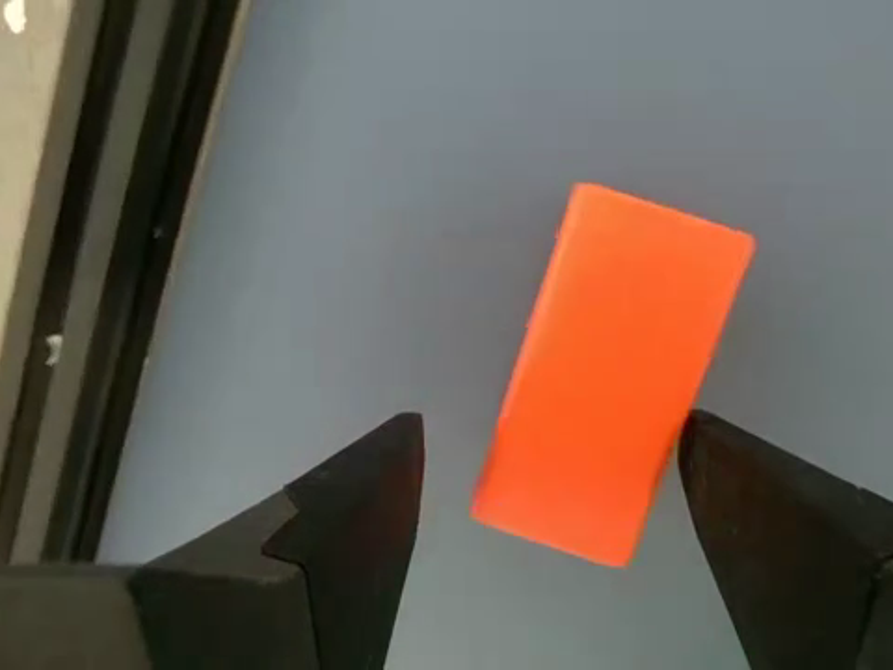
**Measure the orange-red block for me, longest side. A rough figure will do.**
approximately 6cm

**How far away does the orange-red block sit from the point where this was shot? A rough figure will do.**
approximately 10cm

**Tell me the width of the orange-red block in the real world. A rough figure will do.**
approximately 3cm

